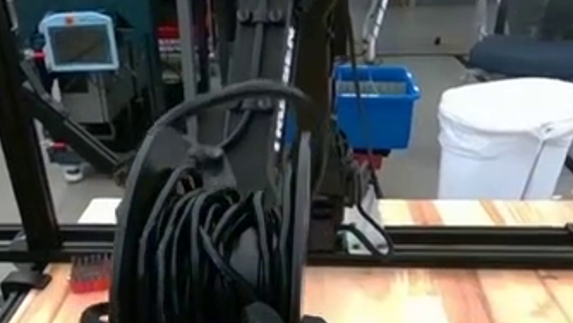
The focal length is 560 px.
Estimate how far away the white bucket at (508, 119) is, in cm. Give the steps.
Physical size ~ 38.2 cm
Edges: (440, 139), (572, 139)
Apparent size = 572 - 440 = 132 px
Distance from the camera = focal length * physical size / apparent size = 560 * 38.2 / 132 = 162.1 cm
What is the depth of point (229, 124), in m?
0.393
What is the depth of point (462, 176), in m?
1.747
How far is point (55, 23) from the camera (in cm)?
224.6
